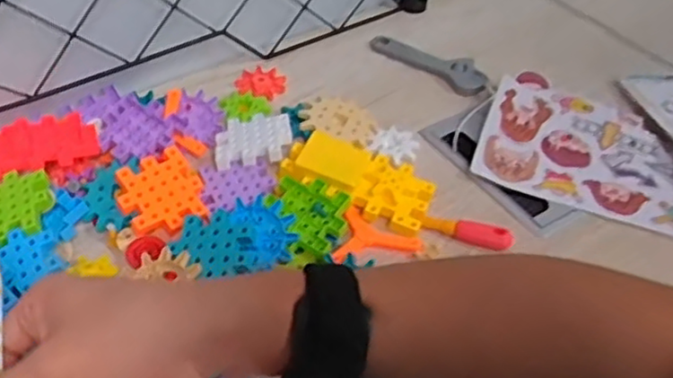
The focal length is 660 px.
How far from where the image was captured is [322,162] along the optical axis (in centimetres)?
57.8

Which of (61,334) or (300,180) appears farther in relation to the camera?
(300,180)

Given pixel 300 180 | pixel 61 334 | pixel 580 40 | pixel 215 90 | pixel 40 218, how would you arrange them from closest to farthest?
pixel 61 334
pixel 40 218
pixel 300 180
pixel 215 90
pixel 580 40

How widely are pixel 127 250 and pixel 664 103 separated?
538 mm

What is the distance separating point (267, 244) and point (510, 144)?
0.868 ft

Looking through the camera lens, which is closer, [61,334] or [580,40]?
[61,334]

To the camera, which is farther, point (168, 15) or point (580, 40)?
point (580, 40)

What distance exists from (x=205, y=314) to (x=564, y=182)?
1.366 ft

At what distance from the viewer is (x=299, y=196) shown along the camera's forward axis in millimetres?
561

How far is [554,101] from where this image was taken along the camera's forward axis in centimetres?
66.5

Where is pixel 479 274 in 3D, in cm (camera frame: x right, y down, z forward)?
(7.0, 4.2, 33.9)

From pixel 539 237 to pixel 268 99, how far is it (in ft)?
0.958

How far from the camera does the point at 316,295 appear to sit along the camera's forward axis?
31.9 cm

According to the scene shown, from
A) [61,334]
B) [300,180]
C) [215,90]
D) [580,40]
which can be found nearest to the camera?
[61,334]

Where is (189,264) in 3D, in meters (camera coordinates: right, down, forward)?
(-0.112, 0.057, 0.498)

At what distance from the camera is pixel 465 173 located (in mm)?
617

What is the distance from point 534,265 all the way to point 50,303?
0.240m

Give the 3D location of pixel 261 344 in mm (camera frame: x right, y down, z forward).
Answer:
(-36, 74, 314)

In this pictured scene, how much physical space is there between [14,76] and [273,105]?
24.5 cm

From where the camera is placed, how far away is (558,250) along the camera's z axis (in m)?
0.571

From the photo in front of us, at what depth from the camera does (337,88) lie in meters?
0.693

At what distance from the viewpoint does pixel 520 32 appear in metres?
0.847

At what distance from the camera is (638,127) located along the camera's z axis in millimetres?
657
